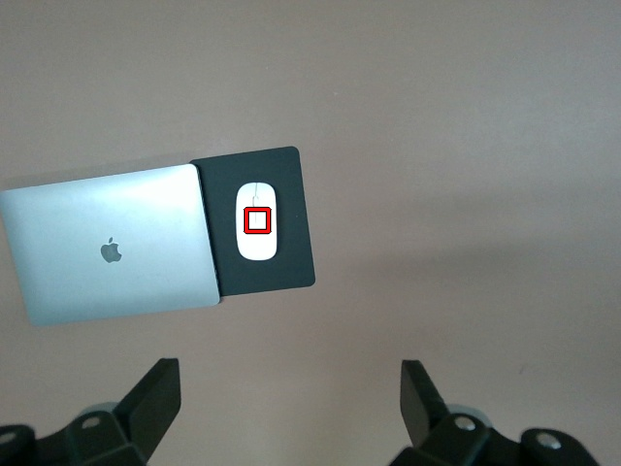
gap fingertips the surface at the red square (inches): 15.3
